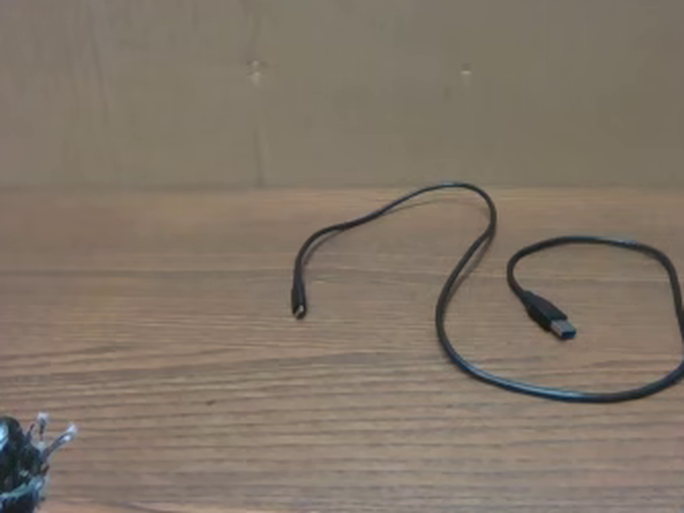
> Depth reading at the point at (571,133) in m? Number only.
0.583
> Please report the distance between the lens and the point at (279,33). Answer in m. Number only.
0.580
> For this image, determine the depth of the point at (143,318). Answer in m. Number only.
0.463
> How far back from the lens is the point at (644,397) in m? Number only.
0.360
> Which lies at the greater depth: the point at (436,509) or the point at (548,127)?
point at (548,127)
